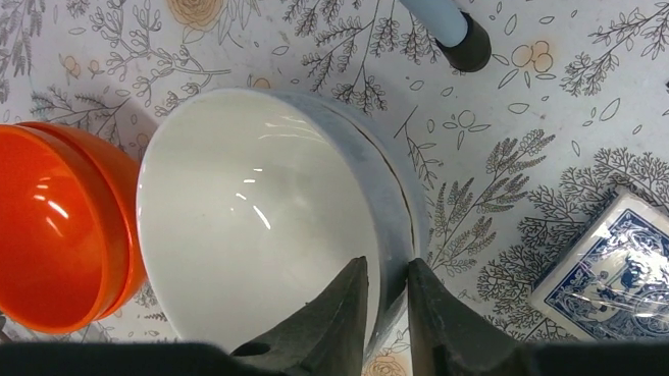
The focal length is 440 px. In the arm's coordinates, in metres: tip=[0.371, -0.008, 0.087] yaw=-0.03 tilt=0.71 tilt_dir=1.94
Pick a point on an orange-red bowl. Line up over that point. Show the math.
Orange-red bowl: at (37, 219)
Where the gripper would land: (440, 213)
Offset right in the image: about -0.233 m
Offset up in the image: about -0.009 m
Image right, in the arm's axes = (cos(yaw), sin(yaw)) = (cos(-0.03), sin(-0.03)) = (1.000, -0.030)
Image up, in the arm's axes = (-sin(yaw), cos(yaw)) = (0.030, 1.000)
Move = offset right * image right + offset up * image up = -0.233 * (1.000, -0.030) + (-0.009) * (0.030, 1.000) = (-0.233, -0.002) m
Target = tip + move = (0.371, -0.008) + (-0.233, -0.002) = (0.138, -0.010) m
Length of the move = sqrt((-0.233)^2 + (-0.002)^2) = 0.233 m
Lined up already (within 0.02 m)? 0.233 >= 0.02, so no
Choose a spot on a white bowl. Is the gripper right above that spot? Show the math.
White bowl: at (271, 199)
Where the gripper would land: (440, 213)
Offset right in the image: about -0.071 m
Offset up in the image: about 0.012 m
Image right, in the arm's axes = (cos(yaw), sin(yaw)) = (cos(-0.03), sin(-0.03)) = (1.000, -0.030)
Image up, in the arm's axes = (-sin(yaw), cos(yaw)) = (0.030, 1.000)
Move = offset right * image right + offset up * image up = -0.071 * (1.000, -0.030) + 0.012 * (0.030, 1.000) = (-0.071, 0.014) m
Target = tip + move = (0.371, -0.008) + (-0.071, 0.014) = (0.300, 0.006) m
Length of the move = sqrt((-0.071)^2 + 0.014^2) = 0.072 m
Lined up (within 0.02 m)? 0.072 >= 0.02, so no
